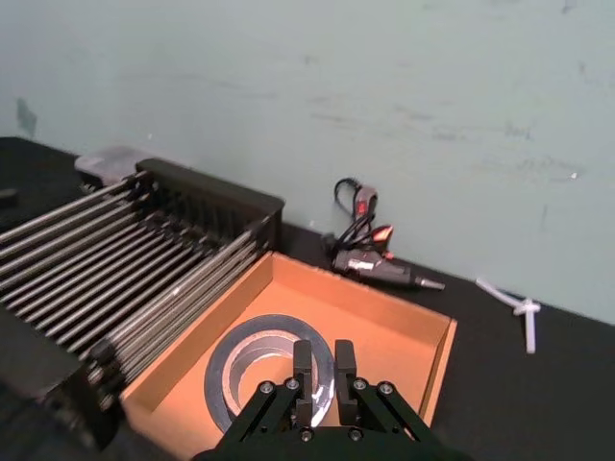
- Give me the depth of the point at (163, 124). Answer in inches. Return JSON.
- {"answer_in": 22.4}
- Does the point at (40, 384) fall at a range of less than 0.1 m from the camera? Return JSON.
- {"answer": false}
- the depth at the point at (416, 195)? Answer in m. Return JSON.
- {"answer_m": 0.425}
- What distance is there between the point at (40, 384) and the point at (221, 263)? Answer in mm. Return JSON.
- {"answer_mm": 172}
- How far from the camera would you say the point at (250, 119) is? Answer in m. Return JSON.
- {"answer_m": 0.485}
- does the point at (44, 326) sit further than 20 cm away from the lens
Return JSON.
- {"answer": true}
